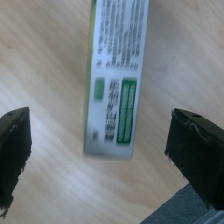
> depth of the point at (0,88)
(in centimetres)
18.4
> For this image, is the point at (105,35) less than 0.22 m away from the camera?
Yes
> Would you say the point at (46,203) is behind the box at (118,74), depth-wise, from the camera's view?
Yes
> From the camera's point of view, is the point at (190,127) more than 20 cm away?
No
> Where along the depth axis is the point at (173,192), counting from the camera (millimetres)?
230
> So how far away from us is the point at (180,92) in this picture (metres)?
0.214
